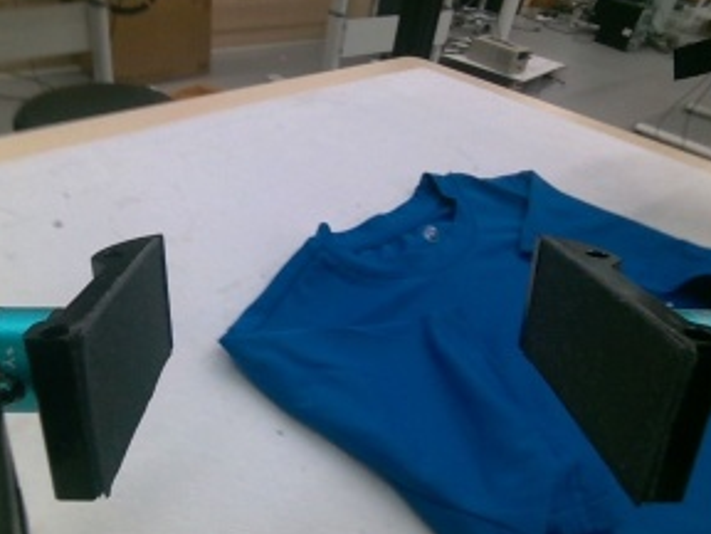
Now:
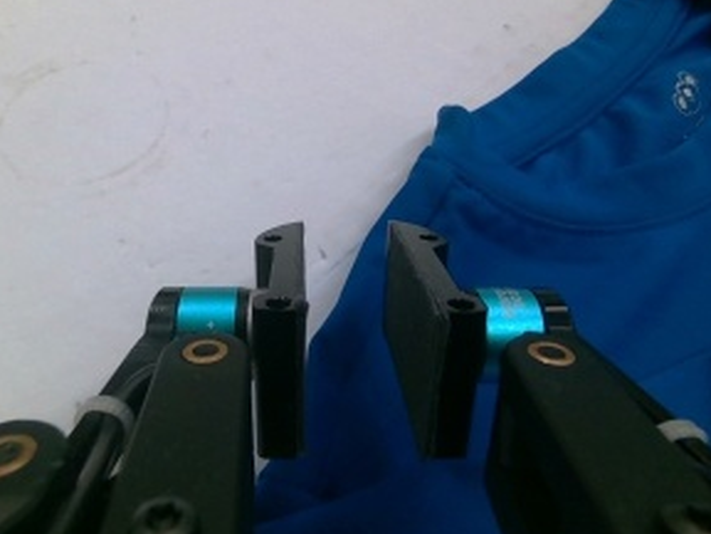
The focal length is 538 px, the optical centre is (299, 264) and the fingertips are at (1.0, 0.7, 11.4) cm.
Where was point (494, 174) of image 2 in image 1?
[340, 250]
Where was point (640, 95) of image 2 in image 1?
[412, 233]
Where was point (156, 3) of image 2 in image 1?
[189, 179]
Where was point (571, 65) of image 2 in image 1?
[383, 220]
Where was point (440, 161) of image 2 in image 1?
[314, 241]
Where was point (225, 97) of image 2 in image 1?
[222, 218]
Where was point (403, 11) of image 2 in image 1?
[309, 193]
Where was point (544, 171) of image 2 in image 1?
[364, 255]
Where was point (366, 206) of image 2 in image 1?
[281, 262]
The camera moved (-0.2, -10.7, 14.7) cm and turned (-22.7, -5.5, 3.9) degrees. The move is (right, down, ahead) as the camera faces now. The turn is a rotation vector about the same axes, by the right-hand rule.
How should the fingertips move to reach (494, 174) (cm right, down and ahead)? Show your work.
Same point in image 1: (340, 250)
Lens distortion: small
Without the rotation = (340, 250) rotated by (22.7, 5.5, -3.9) degrees = (391, 15)
Disparity in y = 15 - 174 = -159 px
Pixels from centre = 15 - 264 = -249 px
Depth = (focal length * move down - pixels from centre * move ahead) / disparity = (538 * (-10.7) - (-249) * 14.7) / (-159) = (-5756.6 - (-3660.3)) / (-159) = -2096.3 / (-159) = 13.2 cm
Right of the camera = (x - centre x) * depth / focal length = (494 - 299) * 13.2 / 538 = 4.8 cm
Down from the camera = (y - centre y) * depth / focal length = (174 - 264) * 13.2 / 538 = -2.2 cm
Offset = (right, down, depth) - fingertips = (4.8, -2.2, 13.2) - (1.0, 0.7, 11.4) = (3.8, -2.9, 1.8) cm
Between the fingers? no
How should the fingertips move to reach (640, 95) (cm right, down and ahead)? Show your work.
Same point in image 1: (412, 233)
Lens distortion: small
Without the rotation = (412, 233) rotated by (22.7, 5.5, -3.9) degrees = (474, -14)
Disparity in x = 474 - 640 = -166 px
Pixels from centre = 474 - 299 = 175 px
Depth = (focal length * move right - pixels from centre * move ahead) / disparity = (538 * (-0.2) - 175 * 14.7) / (-166) = (-107.6 - 2572.5) / (-166) = -2680.1 / (-166) = 16.1 cm
Right of the camera = (x - centre x) * depth / focal length = (640 - 299) * 16.1 / 538 = 10.2 cm
Down from the camera = (y - centre y) * depth / focal length = (95 - 264) * 16.1 / 538 = -5.1 cm
Offset = (right, down, depth) - fingertips = (10.2, -5.1, 16.1) - (1.0, 0.7, 11.4) = (9.2, -5.8, 4.7) cm
Between the fingers? no
